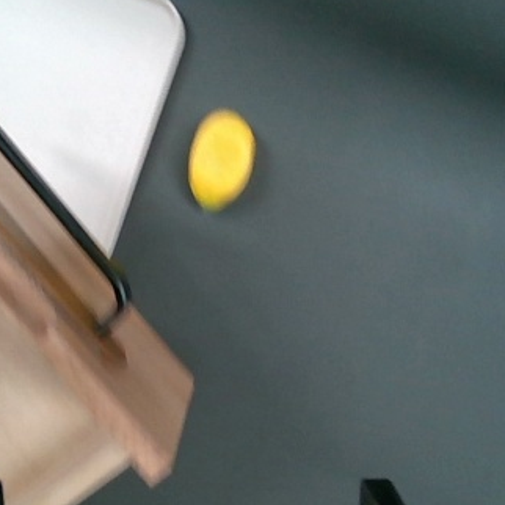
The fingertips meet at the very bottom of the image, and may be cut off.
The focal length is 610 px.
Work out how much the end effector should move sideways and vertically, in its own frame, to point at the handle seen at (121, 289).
Aligning the claw with the handle seen at (121, 289) in the gripper's own frame takes 4.1 centimeters left and 2.8 centimeters up.
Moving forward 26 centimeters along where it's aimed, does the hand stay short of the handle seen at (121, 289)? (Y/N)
N
